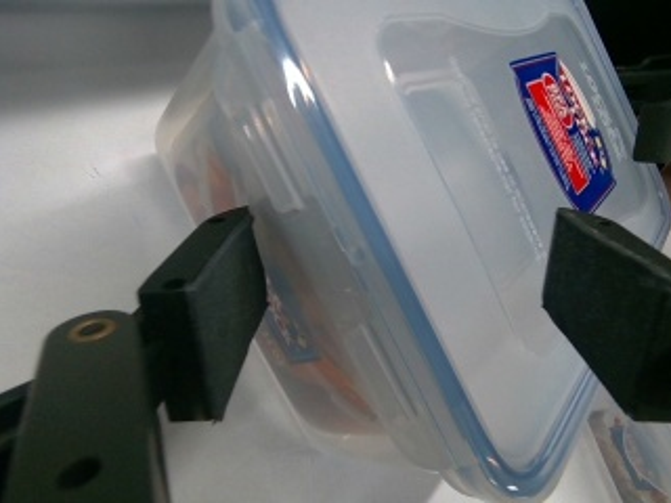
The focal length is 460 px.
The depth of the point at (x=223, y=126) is 9.5 centimetres.
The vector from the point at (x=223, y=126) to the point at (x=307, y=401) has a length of 7.8 centimetres.
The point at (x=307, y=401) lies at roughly 13.0 centimetres from the camera.
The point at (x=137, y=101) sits 14.5 centimetres from the camera.
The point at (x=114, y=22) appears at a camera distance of 15.1 centimetres.
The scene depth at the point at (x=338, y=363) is 10.0 centimetres.
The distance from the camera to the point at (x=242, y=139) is 8.7 centimetres.
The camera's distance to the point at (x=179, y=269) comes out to 7.7 centimetres.
